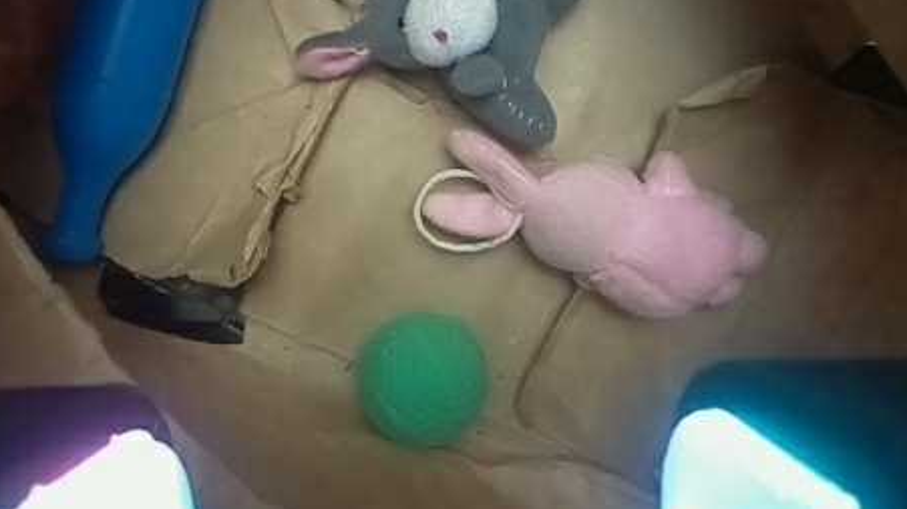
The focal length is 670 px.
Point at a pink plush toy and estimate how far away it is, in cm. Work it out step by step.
Position in the image: (640, 232)
Edge pixels: (448, 144), (747, 275)
Apparent span = sqrt((747 - 448)^2 + (275 - 144)^2) = 326 px
Real span: about 9.8 cm
Depth = focal length * real span / apparent span = 670 * 9.8 / 326 = 20.1 cm
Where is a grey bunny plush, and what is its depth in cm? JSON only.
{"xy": [461, 21], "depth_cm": 17.4}
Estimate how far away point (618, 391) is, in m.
0.22
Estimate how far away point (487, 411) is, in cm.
22.2
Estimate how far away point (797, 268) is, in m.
0.21
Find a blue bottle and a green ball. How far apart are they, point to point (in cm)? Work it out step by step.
Blue bottle: at (129, 41), depth: about 19.5 cm
Green ball: at (423, 377), depth: about 19.6 cm
Difference across the image: about 13.2 cm
Depth difference = 19.6 - 19.5 = 0.1 cm
Distance = sqrt(difference across the image^2 + depth difference^2) = sqrt(13.2^2 + 0.1^2) = 13.2 cm
